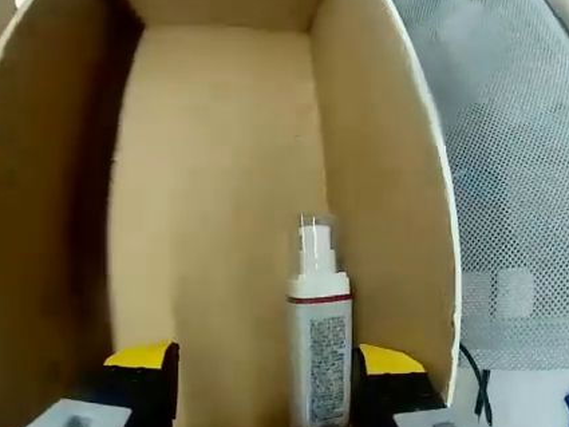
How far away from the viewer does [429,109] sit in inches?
3.22

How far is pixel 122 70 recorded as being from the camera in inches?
5.67

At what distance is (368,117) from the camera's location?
0.119 metres

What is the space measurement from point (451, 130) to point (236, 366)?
0.886 ft

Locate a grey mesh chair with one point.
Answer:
[541,149]

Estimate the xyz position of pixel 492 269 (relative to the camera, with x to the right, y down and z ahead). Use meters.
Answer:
(0.173, 0.045, 0.185)

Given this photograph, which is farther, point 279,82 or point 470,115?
point 470,115

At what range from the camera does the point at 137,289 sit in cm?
12.7

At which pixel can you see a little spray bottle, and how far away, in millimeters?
(319, 343), 117 millimeters

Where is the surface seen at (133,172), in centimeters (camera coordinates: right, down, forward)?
(-8.2, -2.3, 13.7)

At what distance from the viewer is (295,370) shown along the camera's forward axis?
4.65 inches

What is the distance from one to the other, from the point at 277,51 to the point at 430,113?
0.443 ft

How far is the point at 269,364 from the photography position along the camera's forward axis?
0.136 m

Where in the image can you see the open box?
(12, 176)

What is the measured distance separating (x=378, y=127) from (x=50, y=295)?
0.528 feet

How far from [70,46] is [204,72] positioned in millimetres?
87

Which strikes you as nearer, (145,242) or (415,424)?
(415,424)

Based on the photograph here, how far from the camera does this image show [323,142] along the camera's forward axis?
0.169 meters

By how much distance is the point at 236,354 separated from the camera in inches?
5.24

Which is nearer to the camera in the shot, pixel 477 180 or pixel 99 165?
pixel 99 165
